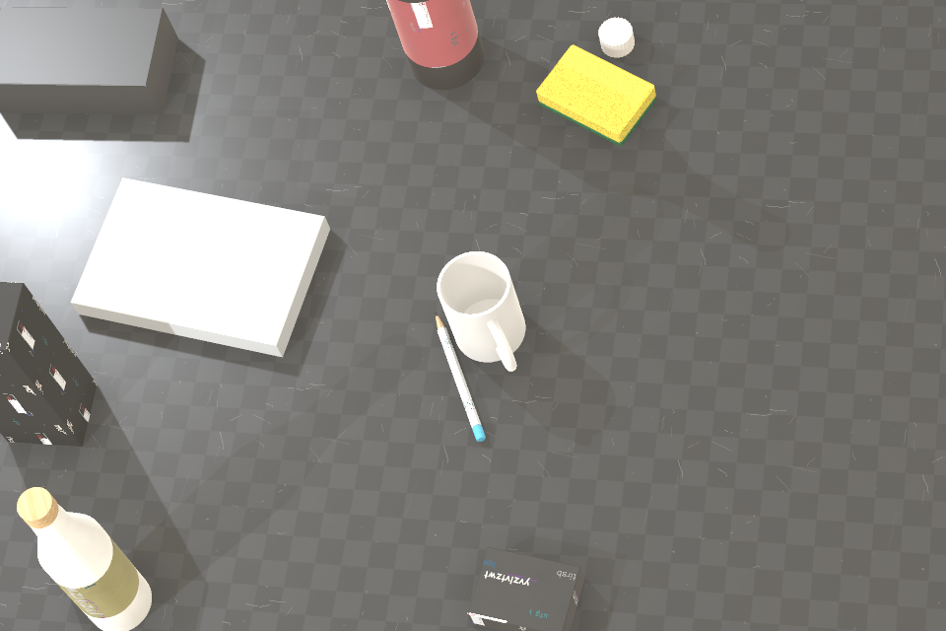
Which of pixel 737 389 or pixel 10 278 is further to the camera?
pixel 10 278

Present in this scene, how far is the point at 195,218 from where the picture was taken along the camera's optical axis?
7.289ft

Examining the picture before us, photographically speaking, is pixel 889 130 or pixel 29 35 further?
pixel 29 35

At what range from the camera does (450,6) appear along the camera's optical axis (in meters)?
2.165

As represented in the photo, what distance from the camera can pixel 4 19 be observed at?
233.7cm

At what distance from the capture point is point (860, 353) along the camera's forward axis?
2065 mm

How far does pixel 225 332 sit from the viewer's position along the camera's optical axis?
7.078 ft

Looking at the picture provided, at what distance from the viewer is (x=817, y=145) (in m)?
2.172

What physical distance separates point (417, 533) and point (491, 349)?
0.183 meters

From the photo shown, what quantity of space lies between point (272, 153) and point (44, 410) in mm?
363

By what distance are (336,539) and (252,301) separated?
9.93 inches

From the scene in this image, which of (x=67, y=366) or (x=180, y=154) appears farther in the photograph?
(x=180, y=154)

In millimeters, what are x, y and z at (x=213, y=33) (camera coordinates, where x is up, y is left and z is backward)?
(290, 267, -2353)

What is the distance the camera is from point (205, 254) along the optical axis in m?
2.201

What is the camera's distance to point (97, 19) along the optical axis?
231.6 centimetres

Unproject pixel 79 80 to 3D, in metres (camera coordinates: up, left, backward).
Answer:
(0.234, 0.393, -2.285)

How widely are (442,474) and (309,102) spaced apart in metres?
0.438

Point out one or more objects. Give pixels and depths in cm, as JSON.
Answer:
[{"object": "mug", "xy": [482, 308], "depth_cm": 214.8}, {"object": "box", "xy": [39, 376], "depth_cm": 205.0}]
